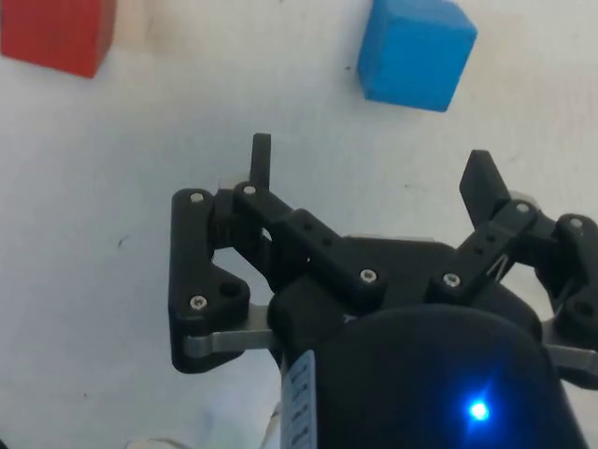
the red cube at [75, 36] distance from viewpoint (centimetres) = 29.8
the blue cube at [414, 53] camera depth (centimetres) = 31.0
